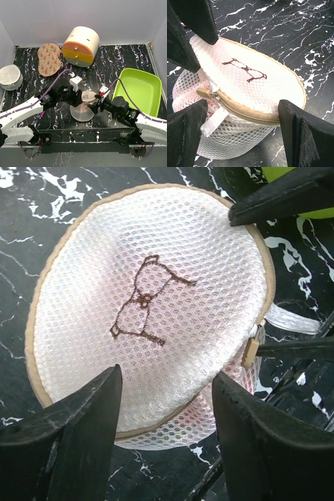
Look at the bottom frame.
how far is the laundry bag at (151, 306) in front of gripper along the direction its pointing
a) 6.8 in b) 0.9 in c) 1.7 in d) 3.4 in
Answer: c
